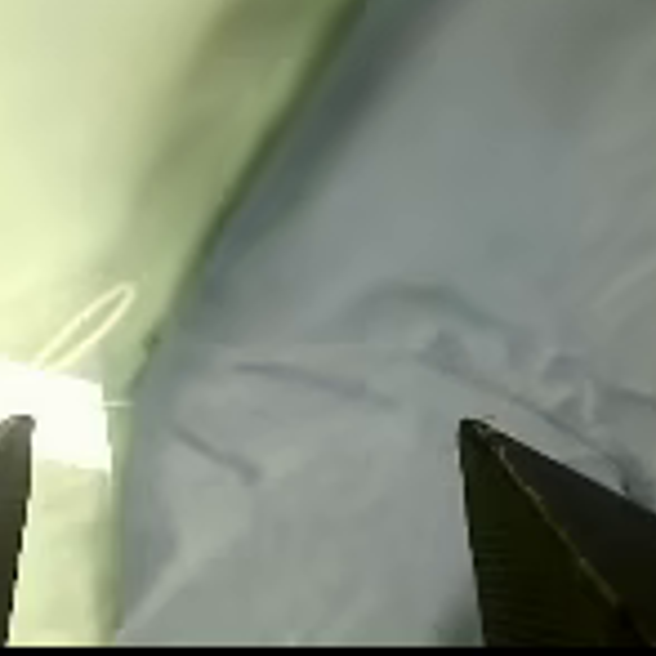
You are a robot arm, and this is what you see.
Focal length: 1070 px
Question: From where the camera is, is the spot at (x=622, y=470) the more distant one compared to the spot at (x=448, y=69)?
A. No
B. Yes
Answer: B. Yes

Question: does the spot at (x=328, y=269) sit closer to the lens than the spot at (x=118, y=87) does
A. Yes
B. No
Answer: B. No

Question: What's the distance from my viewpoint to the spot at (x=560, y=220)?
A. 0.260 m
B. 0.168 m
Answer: A. 0.260 m

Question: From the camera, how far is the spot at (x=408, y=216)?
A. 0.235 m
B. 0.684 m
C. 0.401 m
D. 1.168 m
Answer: A. 0.235 m

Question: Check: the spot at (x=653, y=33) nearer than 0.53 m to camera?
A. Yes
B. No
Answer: A. Yes

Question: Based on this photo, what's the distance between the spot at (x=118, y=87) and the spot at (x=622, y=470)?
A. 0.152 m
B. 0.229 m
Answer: B. 0.229 m

